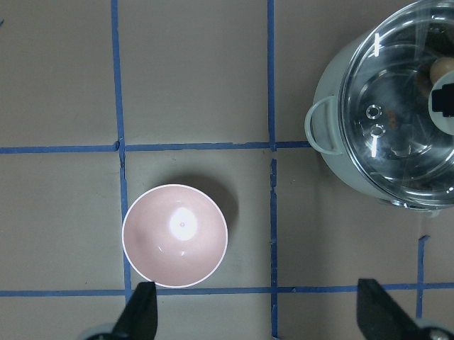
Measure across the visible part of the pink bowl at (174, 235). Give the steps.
Physical size ≈ 14.8 cm
Opposite edges: (122, 235), (227, 235)
Size in pixels = 227 − 122 = 105 px
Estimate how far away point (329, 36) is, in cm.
50.5
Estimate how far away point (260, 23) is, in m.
0.504
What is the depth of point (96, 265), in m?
0.537
